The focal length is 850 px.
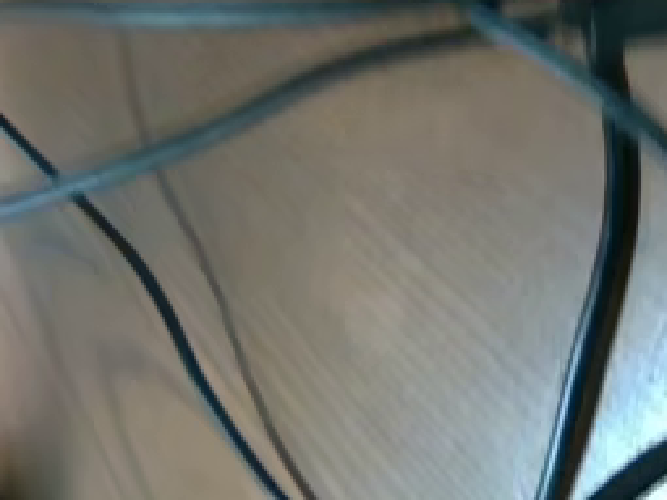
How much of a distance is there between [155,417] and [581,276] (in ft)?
0.680

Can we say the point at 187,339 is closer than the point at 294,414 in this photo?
No

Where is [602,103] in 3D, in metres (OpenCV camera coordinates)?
(0.055, -0.030, 0.169)

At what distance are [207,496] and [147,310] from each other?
7.1cm

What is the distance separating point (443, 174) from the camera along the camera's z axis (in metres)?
0.207

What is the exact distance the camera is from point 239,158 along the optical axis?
10.79 inches

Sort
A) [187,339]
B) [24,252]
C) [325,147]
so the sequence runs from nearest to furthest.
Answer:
[325,147] < [187,339] < [24,252]

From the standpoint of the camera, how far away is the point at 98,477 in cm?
38.2

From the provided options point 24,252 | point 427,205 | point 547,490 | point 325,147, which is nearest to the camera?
point 547,490

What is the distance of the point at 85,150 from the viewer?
0.355 meters

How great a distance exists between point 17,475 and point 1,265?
107 mm

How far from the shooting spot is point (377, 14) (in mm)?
219

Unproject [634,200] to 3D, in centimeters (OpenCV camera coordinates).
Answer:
(6.1, -1.0, 16.5)

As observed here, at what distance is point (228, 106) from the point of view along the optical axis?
0.276m

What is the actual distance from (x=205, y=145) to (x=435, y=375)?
118mm

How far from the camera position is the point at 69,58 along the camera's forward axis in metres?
0.359

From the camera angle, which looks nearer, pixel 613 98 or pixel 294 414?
pixel 613 98

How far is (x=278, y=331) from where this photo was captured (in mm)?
267

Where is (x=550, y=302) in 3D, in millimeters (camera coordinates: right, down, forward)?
(48, 11, 184)

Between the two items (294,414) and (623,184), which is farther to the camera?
(294,414)

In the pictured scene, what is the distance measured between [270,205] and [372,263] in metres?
0.048

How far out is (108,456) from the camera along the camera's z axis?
373 millimetres

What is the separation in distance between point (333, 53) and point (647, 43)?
0.097 meters
